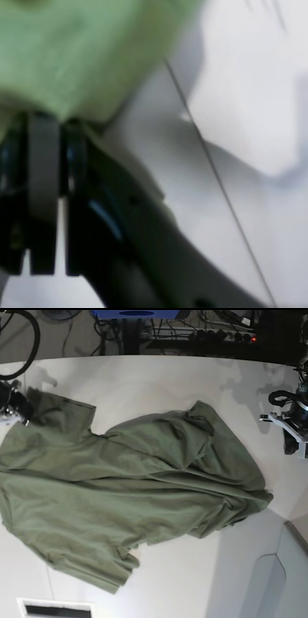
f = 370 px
[request] Are the camera and the point at x=223, y=265 separated by more than 10 centimetres?
[reply] yep
[request] How much distance separates the camera from the point at x=304, y=158? Roughly is fine.
[reply] 14 centimetres
[request] From the camera's point of view, is the point at x=129, y=160 or the point at x=119, y=269 farther away?
[reply] the point at x=129, y=160
[request] Kindly provide the distance between the point at x=107, y=135 and the point at x=223, y=265. Roughly is fine.
[reply] 7 centimetres
[request] Depth to the point at x=290, y=97, please. Roughly is fine.
[reply] 14 centimetres
[request] Quick one: depth of the point at x=107, y=135? Roughly is fine.
[reply] 15 centimetres
[request] Can you tell how far the point at x=229, y=33 is from the camera? Roughly is fine.
[reply] 13 centimetres
